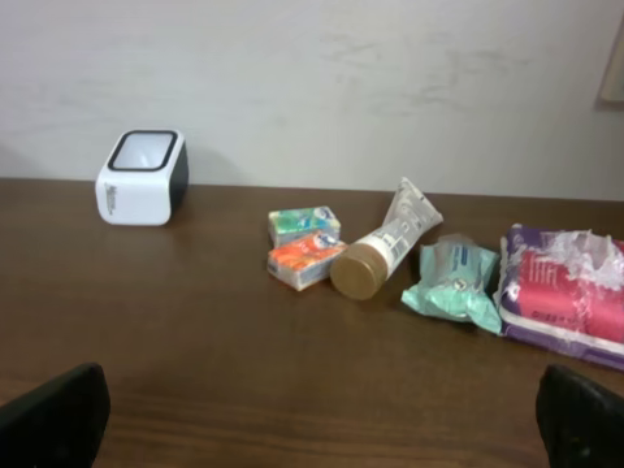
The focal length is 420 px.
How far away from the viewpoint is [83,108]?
608 millimetres

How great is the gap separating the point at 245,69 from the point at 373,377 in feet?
1.44

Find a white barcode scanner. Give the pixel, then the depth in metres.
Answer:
(143, 176), 0.503 metres

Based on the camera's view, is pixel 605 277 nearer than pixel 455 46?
Yes

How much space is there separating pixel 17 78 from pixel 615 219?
0.84m

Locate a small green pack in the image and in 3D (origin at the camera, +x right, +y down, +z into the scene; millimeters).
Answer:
[302, 224], at (-11, -11, 479)

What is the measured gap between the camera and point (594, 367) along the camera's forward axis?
12.72 inches

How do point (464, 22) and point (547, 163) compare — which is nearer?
point (464, 22)

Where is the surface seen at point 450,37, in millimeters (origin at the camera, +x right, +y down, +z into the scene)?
(176, -251, 531)

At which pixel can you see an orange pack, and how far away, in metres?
(306, 260), 0.415 metres

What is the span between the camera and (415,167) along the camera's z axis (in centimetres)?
61.0

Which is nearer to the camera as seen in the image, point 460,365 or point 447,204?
point 460,365

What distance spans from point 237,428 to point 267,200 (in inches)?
14.05

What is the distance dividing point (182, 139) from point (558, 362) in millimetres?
495

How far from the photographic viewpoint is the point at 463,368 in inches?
12.68

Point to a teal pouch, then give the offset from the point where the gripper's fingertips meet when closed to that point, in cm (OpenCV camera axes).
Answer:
[454, 281], offset (12.0, 0.6, 26.2)

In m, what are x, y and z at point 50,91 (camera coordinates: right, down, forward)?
(-0.374, -0.204, 0.600)

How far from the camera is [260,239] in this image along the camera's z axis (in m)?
0.50

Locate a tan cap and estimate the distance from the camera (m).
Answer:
[359,272], 0.388 m

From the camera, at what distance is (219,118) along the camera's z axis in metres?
0.60

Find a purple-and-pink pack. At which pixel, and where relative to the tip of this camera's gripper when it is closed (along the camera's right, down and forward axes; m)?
(590, 298), offset (0.208, 0.014, 0.216)

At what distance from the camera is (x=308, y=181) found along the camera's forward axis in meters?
0.63

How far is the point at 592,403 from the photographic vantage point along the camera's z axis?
0.07 metres
